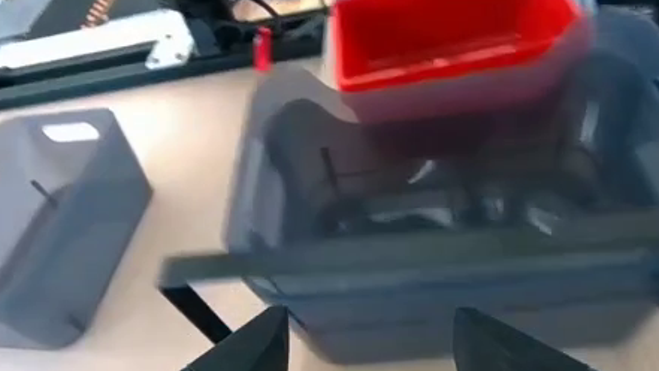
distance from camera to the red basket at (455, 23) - 0.371 m
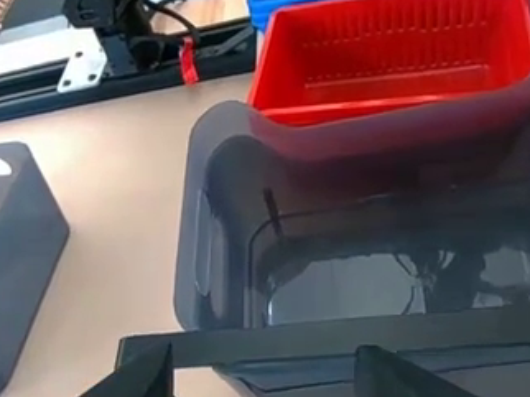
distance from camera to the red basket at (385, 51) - 0.369 m
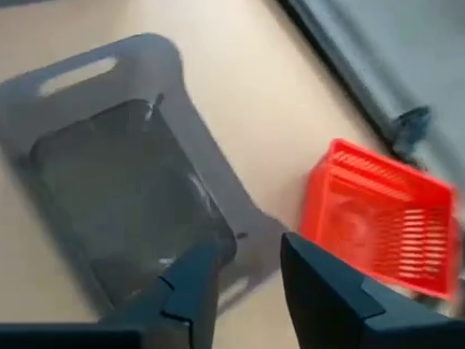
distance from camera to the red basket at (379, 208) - 0.372 m
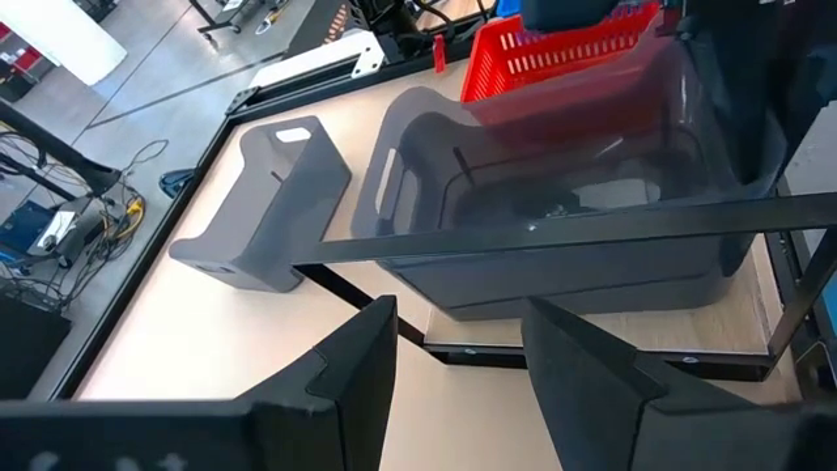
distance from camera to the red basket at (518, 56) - 0.385 m
